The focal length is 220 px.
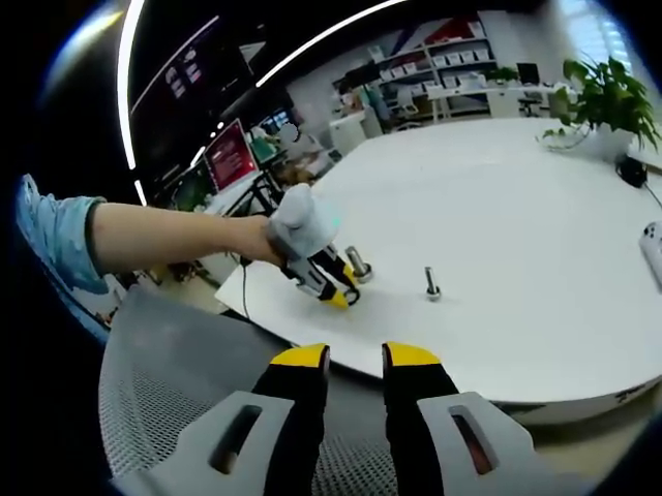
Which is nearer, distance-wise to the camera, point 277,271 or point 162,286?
point 277,271

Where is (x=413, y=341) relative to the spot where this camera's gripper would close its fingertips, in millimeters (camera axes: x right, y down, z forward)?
(75, 65, 129)

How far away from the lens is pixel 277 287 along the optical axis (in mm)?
475

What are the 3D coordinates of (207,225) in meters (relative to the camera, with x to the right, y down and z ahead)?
(-0.180, -0.030, 0.243)

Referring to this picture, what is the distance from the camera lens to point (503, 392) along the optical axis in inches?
5.95

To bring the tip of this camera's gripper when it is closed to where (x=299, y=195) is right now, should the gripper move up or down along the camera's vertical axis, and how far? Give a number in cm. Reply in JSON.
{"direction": "up", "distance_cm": 10.9}

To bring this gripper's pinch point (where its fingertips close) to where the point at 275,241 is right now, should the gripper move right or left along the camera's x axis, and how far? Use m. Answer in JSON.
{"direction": "left", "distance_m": 0.096}

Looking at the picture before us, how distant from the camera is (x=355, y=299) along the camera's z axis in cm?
35.4

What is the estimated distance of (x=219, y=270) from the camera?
235.9cm

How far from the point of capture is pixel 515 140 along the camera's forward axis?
0.533m

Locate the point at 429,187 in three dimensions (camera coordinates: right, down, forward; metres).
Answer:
(0.214, -0.157, 0.520)

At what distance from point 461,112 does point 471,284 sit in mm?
5306

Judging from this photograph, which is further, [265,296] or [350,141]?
[350,141]

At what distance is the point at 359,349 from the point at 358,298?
0.094m

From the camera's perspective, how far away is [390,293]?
0.333 metres

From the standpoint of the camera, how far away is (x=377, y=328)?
0.976 ft

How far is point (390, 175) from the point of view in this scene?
678 mm

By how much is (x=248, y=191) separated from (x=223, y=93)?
17.028 ft

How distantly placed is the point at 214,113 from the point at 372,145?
5.085m

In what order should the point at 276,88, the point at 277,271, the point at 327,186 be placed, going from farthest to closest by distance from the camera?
the point at 276,88
the point at 327,186
the point at 277,271

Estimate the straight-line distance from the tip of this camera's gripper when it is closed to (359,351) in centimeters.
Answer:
17.4

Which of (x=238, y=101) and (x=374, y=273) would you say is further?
(x=238, y=101)

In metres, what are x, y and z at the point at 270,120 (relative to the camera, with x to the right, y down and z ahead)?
(-1.896, -3.208, 4.573)

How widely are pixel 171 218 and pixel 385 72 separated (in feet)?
20.097

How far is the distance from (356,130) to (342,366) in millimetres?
3942

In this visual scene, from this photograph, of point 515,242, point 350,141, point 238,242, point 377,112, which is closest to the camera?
point 238,242

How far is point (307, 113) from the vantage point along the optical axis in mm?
4694
